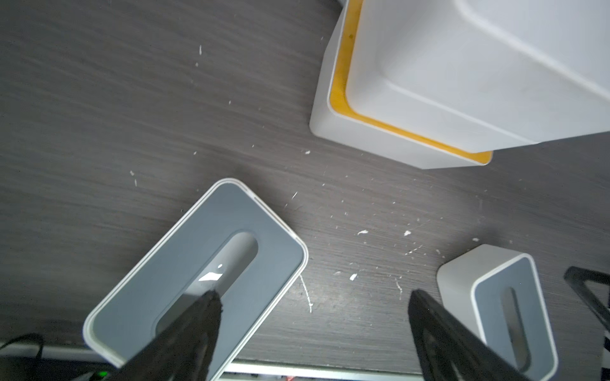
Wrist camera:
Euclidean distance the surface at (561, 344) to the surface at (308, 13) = 0.709 m
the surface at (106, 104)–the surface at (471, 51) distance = 0.331 m
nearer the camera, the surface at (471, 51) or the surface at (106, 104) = The surface at (471, 51)
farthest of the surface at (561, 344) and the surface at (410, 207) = The surface at (561, 344)
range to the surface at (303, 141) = 0.291 m
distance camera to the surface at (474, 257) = 0.328 m
